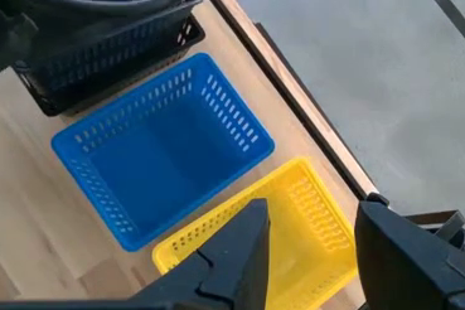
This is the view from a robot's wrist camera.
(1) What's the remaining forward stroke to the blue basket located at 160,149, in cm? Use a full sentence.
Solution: The axial distance from the jaws to the blue basket located at 160,149 is 30.9 cm.
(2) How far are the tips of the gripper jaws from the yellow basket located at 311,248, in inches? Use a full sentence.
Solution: The separation between the fingertips and the yellow basket located at 311,248 measures 13.3 in.
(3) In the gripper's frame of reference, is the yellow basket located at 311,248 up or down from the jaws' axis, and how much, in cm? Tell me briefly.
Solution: Move the gripper 20.0 cm down.
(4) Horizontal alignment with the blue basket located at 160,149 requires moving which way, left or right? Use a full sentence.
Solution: The blue basket located at 160,149 is positioned to the gripper's left.
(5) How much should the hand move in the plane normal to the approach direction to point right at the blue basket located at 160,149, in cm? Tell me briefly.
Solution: Shift 13.3 cm left and 10.1 cm down.
